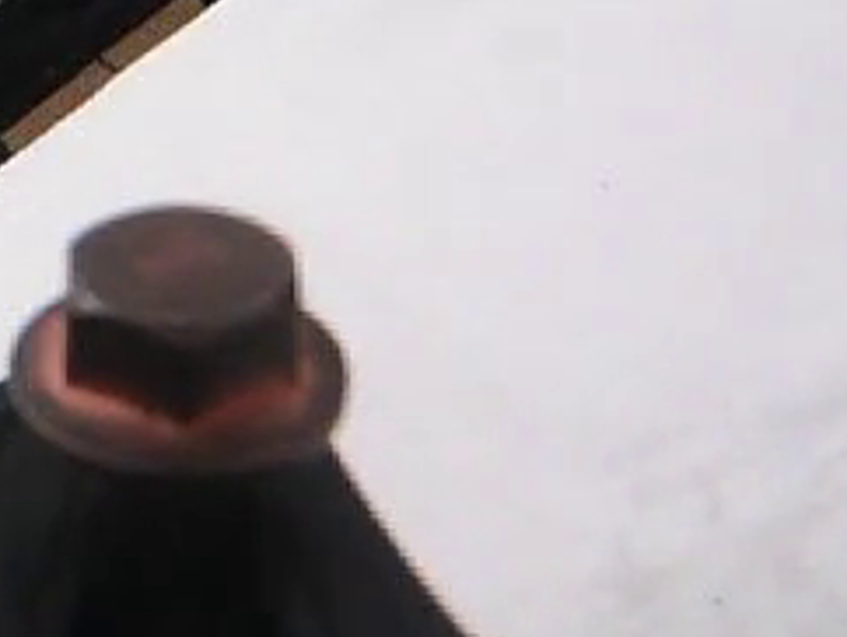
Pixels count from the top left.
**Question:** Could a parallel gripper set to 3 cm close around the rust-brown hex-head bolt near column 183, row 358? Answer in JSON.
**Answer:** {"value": true}

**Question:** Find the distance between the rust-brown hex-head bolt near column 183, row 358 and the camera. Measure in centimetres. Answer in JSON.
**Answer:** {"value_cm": 9.8}

